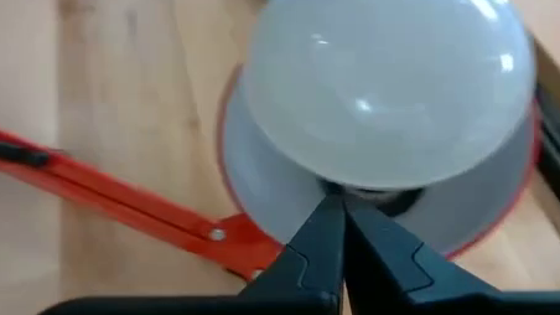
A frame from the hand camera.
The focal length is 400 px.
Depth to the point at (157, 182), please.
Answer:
The camera is 10.6 in from the point at (157, 182).
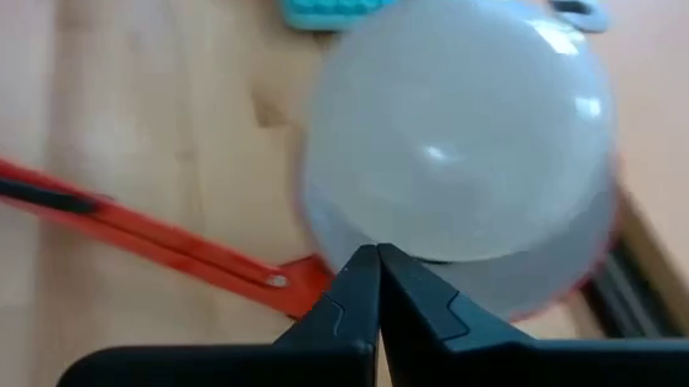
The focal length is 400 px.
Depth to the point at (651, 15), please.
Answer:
The camera is 19.4 in from the point at (651, 15).
